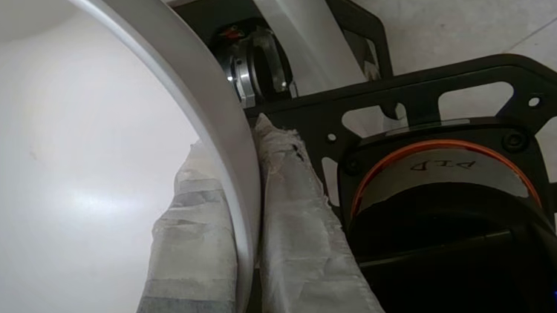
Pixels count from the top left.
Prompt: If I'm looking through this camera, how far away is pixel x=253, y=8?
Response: 69.5 centimetres

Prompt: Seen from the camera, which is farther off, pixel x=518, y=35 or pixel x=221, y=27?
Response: Pixel x=518, y=35

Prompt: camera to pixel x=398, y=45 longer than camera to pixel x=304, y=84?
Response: Yes

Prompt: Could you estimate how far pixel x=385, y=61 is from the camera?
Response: 75.1 centimetres

